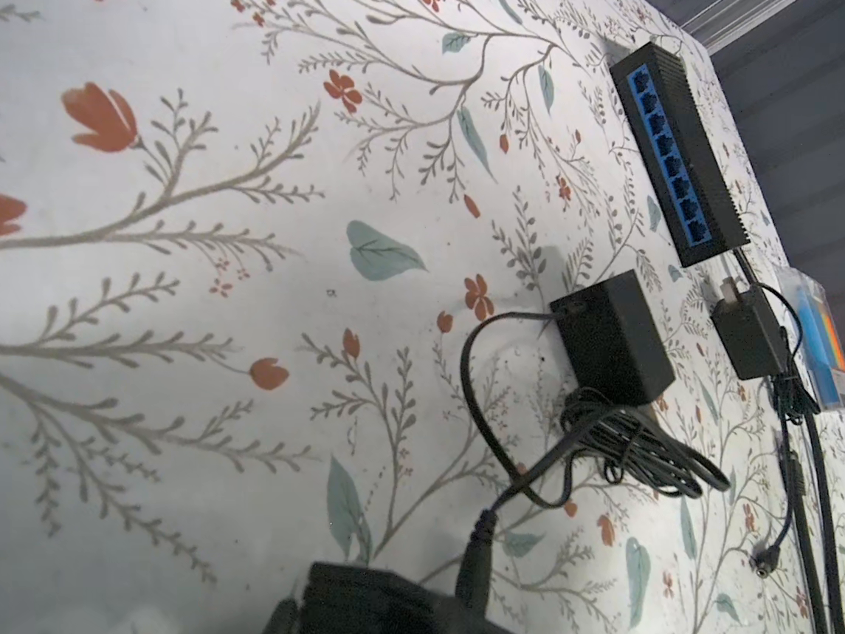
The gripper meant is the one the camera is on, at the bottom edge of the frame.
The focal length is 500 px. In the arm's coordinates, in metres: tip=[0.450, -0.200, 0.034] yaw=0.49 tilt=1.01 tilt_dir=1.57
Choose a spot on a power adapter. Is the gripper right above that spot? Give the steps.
Power adapter: at (614, 346)
Where the gripper would land: (363, 632)
Error right in the picture ≈ 0.126 m
Error up in the picture ≈ 0.083 m
Picture right, in the arm's axes = (cos(yaw), sin(yaw)) = (cos(0.49), sin(0.49)) = (0.882, 0.471)
Picture up, in the arm's axes = (-sin(yaw), cos(yaw)) = (-0.471, 0.882)
Move = error right × picture right + error up × picture up = 0.126 × (0.882, 0.471) + 0.083 × (-0.471, 0.882) = (0.072, 0.133) m
Goal = tip + move = (0.450, -0.200) + (0.072, 0.133) = (0.522, -0.067) m
Length of the move = √(0.072² + 0.133²) = 0.151 m
Lined up (within 0.02 m)? 0.151 ≥ 0.02, so no
